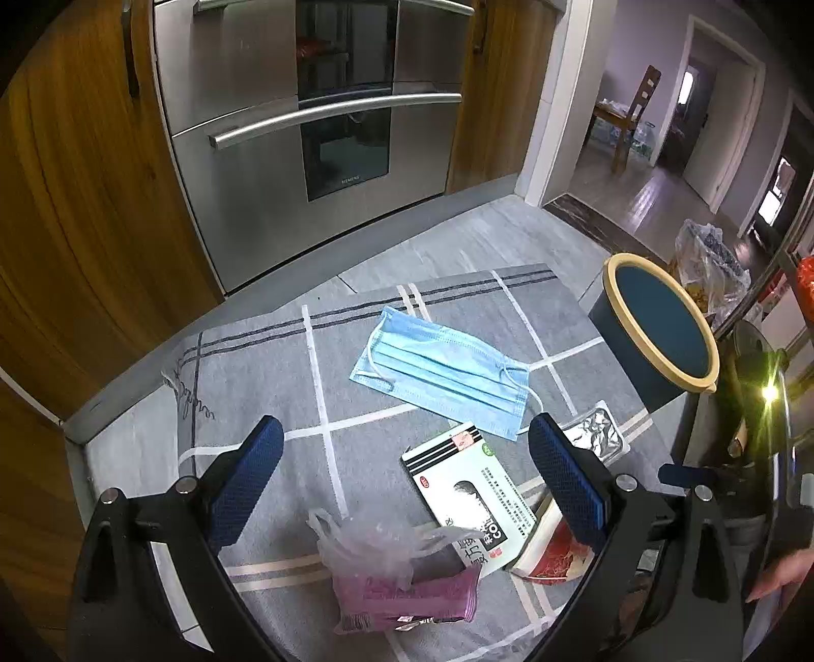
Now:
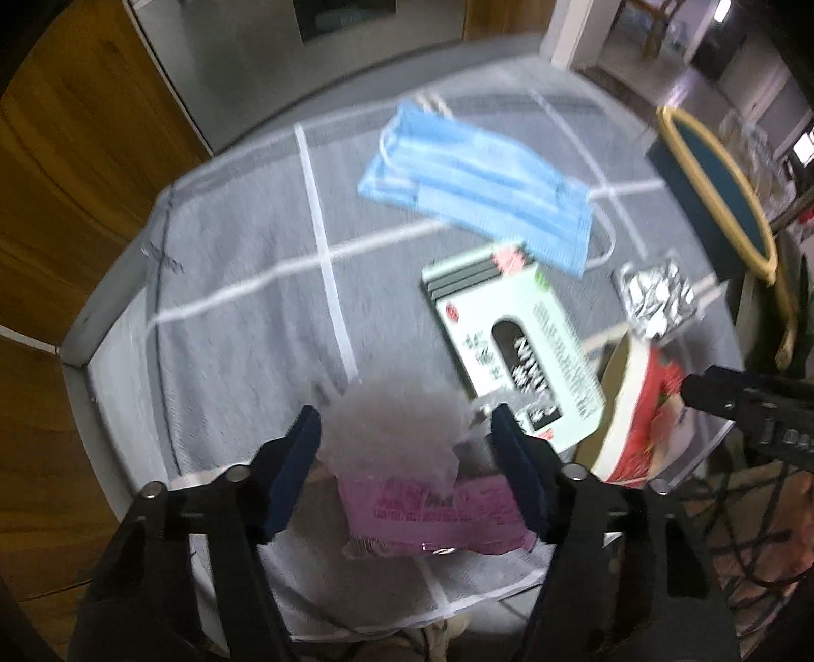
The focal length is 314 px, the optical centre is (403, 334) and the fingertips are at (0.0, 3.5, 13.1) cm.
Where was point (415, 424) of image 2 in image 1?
[386, 546]
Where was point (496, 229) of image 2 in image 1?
[452, 409]
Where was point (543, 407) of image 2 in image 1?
[492, 534]
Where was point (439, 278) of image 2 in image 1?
[414, 458]
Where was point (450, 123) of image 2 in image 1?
[422, 323]
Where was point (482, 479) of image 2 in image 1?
[434, 580]
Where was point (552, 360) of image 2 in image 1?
[497, 503]
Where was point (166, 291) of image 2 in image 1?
[200, 431]
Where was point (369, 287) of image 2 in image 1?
[357, 455]
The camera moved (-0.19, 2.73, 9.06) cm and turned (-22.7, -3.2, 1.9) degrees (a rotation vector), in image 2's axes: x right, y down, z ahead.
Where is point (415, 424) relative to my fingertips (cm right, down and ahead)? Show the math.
Match in image 1: (386, 546)
Lens distortion: too large to triangulate
Estimated depth ≈ 12.4 cm
Right of the camera = (x − centre x) × depth / focal length = (415 − 403) × 12.4 / 314 = 0.5 cm
Down from the camera = (y − centre y) × depth / focal length = (424 − 334) × 12.4 / 314 = 3.6 cm
Offset = (right, down, depth) − fingertips = (0.5, 3.6, 12.4) − (0.0, 3.5, 13.1) = (0.5, 0.1, -0.7) cm
If I closed now, would that point be between the fingertips? yes
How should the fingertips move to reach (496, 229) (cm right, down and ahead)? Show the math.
Match in image 1: (452, 409)
Lens distortion: too large to triangulate
Estimated depth ≈ 20.1 cm
Right of the camera ≈ 6.4 cm
Down from the camera ≈ -7.2 cm
Offset = (right, down, depth) − fingertips = (6.4, -7.2, 20.1) − (0.0, 3.5, 13.1) = (6.4, -10.7, 7.0) cm
If I closed now, would that point be between the fingertips? no
